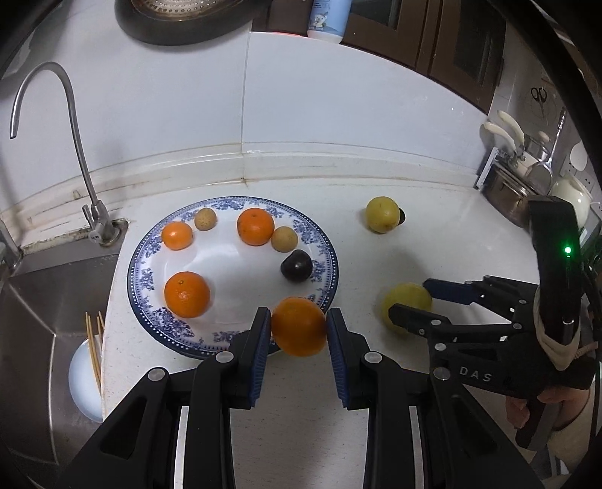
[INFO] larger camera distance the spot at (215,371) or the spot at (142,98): the spot at (142,98)
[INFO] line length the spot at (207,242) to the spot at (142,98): 0.239 meters
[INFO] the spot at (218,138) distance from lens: 0.307 meters
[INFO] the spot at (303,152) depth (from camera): 0.370 meters
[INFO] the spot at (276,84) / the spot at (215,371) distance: 0.355 meters
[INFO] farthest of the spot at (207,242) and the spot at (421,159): the spot at (421,159)
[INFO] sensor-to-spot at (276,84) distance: 0.272 meters
